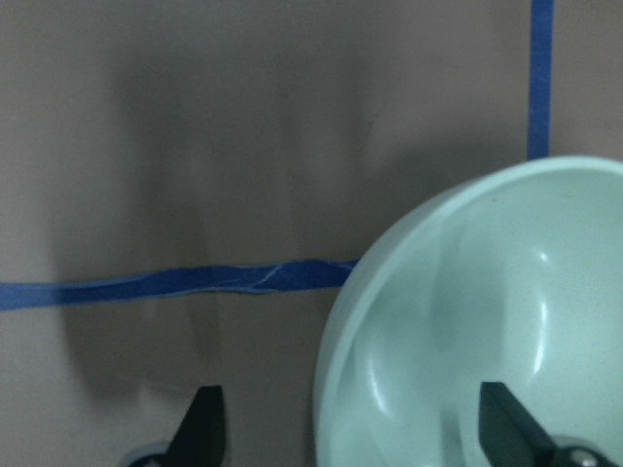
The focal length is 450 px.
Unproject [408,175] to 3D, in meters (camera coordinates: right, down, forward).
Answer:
(0.034, -0.022, 0.163)

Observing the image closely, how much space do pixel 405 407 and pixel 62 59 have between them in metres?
0.16

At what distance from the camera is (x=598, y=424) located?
6.48 inches

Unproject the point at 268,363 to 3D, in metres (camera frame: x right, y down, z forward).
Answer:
(-0.016, 0.045, 0.157)

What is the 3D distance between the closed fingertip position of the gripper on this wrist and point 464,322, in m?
0.05

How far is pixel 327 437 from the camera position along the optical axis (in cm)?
11.9

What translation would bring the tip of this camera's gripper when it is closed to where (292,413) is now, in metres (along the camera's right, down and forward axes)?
(-0.020, 0.007, 0.002)

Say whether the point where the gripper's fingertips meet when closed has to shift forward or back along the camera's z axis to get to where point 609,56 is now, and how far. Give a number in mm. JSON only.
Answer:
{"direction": "forward", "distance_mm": 19}

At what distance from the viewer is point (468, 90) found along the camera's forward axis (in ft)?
0.54

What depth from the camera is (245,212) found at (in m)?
0.15

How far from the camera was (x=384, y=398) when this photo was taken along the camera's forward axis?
0.528ft

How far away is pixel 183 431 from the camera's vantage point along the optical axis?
119 mm

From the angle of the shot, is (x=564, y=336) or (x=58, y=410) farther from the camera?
(x=564, y=336)

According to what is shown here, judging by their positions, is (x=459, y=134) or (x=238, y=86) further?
(x=459, y=134)

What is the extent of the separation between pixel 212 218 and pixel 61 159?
1.86 inches

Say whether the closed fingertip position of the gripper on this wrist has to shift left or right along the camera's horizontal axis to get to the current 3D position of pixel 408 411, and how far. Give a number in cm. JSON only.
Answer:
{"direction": "right", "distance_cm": 2.2}

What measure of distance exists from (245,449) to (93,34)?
14.3 cm

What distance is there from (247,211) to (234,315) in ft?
0.12

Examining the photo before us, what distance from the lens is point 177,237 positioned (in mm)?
145

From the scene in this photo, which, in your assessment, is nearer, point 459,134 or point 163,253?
point 163,253

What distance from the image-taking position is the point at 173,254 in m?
0.14

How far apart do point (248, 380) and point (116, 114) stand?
9.7 centimetres

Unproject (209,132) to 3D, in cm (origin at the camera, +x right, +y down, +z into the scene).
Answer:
(-3.3, -3.3, 14.3)

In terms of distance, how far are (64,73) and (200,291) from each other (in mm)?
77

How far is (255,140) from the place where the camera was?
0.15 metres
